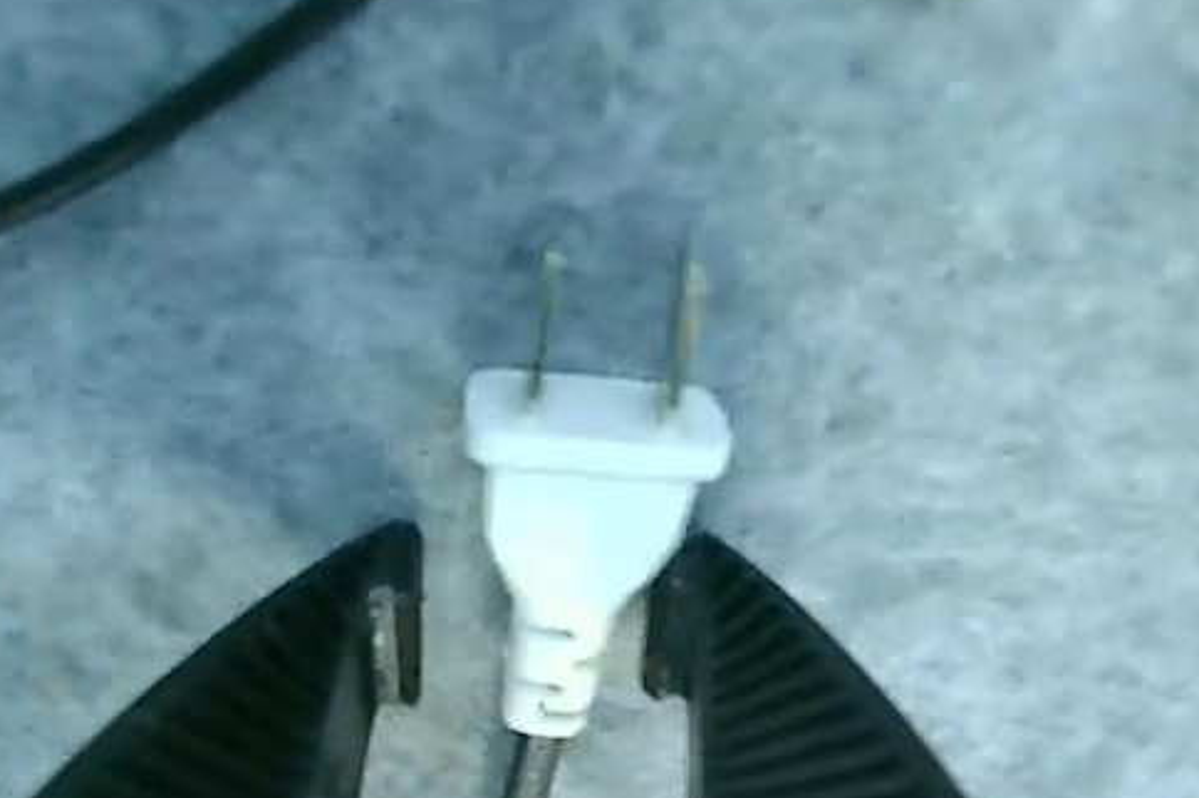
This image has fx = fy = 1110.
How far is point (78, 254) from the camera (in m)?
0.10
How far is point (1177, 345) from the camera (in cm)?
10.5
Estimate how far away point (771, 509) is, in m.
0.12
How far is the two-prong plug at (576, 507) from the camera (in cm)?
10.4
